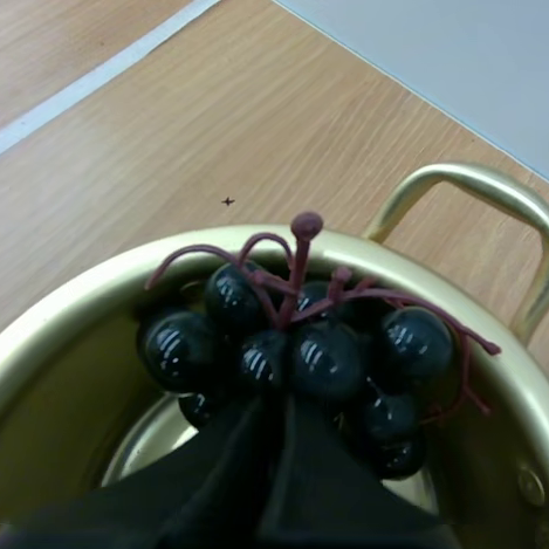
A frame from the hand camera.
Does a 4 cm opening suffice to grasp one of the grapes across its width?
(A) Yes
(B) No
A
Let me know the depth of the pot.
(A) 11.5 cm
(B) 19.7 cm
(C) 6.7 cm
A
